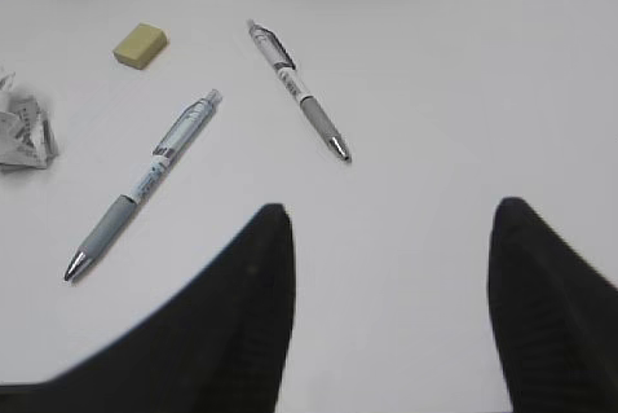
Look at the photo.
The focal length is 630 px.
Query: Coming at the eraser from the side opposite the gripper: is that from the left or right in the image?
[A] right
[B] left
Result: B
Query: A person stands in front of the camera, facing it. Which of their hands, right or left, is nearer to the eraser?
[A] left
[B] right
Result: B
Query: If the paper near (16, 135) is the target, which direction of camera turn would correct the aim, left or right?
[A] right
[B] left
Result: B
